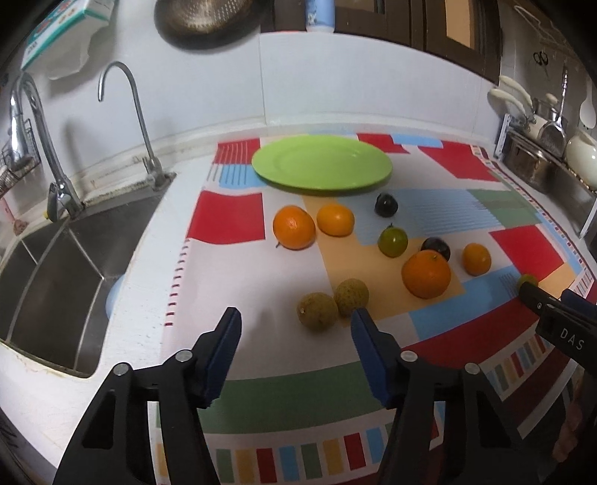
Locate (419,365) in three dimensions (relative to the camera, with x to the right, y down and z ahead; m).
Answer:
(0.044, 0.040, 0.067)

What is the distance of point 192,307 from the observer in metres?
0.165

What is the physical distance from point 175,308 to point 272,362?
0.276 feet

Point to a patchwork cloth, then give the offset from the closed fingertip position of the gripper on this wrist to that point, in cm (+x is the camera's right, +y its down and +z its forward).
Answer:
[231, 224], offset (-7.0, -6.6, 11.2)

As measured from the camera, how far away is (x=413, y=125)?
16.91 inches

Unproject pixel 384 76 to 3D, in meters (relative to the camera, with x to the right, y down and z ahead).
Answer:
(0.189, -0.376, 0.352)

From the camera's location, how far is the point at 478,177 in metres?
0.345

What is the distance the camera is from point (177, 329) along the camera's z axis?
0.146 meters

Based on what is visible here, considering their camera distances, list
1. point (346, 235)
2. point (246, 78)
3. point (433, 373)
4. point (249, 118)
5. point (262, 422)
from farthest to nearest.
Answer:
point (249, 118) > point (246, 78) > point (346, 235) > point (262, 422) > point (433, 373)

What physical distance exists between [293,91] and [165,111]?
0.860 feet

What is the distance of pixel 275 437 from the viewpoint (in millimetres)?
104

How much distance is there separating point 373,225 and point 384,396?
197 millimetres

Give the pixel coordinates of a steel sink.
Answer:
(56,269)

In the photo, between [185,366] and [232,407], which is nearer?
[185,366]

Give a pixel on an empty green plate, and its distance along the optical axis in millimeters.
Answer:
(322, 164), 336 millimeters

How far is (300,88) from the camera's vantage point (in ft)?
1.205

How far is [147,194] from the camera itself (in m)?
0.355

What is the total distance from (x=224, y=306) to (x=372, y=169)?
27.9 centimetres

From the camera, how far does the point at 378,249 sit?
8.33 inches

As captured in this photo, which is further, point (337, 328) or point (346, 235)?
point (346, 235)
